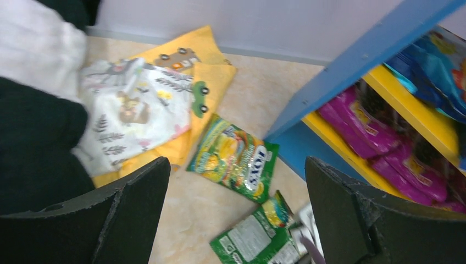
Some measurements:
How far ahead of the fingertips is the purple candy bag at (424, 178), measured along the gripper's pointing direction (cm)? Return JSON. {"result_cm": 12.5}
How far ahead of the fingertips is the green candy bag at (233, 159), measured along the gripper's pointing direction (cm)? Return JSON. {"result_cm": 17.7}
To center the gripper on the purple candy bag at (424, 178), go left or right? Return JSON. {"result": "right"}
